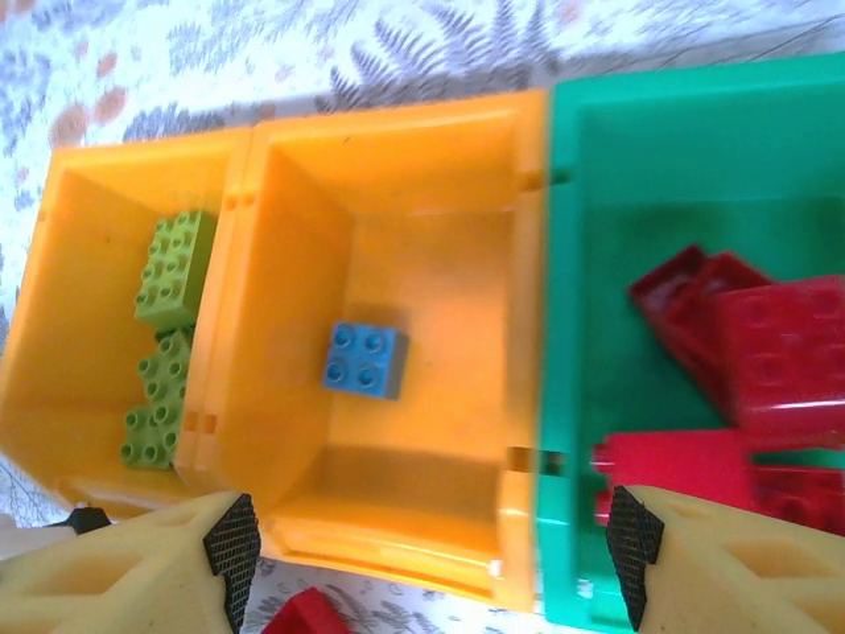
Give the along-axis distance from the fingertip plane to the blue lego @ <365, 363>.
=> 13 centimetres
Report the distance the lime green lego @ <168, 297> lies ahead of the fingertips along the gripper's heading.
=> 17 centimetres
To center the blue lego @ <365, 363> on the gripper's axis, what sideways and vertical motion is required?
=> 3 centimetres left, 5 centimetres down
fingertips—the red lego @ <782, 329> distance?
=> 12 centimetres
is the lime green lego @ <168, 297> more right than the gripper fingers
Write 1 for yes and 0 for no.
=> 0
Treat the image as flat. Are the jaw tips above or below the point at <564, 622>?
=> above
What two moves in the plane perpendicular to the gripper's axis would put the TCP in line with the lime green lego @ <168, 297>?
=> 13 centimetres left, 3 centimetres down
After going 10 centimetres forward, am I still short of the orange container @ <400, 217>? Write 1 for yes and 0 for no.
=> 1
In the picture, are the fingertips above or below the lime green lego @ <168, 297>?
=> below
